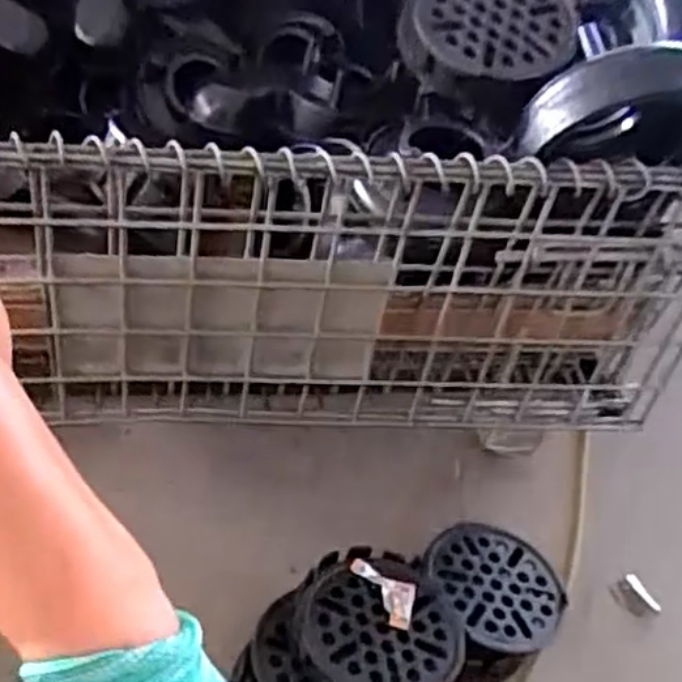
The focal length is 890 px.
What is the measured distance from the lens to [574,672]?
803mm

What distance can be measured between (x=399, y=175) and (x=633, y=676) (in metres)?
0.513

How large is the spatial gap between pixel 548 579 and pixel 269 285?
39.5cm

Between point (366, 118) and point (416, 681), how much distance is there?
51.3cm

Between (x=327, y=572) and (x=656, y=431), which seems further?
(x=656, y=431)

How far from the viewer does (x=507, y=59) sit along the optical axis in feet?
2.483

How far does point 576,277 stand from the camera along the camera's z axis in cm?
71.0

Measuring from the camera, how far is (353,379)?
0.726 meters

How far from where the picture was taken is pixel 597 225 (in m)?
0.676

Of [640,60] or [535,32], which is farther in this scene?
[535,32]

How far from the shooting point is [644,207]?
2.203 ft

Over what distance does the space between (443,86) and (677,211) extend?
0.218 metres

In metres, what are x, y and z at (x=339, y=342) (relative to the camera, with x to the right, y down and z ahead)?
(-0.003, 0.003, 0.694)

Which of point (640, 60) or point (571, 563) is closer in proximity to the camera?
point (640, 60)

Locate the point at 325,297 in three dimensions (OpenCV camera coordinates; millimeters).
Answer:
(-12, -31, 665)

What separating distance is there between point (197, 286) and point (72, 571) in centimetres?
37.5

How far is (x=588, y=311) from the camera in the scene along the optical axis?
73.9 cm

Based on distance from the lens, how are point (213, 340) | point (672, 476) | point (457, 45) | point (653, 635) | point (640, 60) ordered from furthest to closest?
point (672, 476) > point (653, 635) > point (457, 45) > point (213, 340) > point (640, 60)

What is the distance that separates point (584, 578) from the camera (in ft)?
2.920

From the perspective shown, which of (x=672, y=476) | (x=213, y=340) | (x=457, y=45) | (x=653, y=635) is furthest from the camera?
(x=672, y=476)

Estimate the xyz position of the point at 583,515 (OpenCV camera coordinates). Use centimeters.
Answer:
(24.6, 18.0, 92.2)

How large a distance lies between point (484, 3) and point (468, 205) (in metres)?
0.218

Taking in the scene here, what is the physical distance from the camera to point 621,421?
81.9 cm
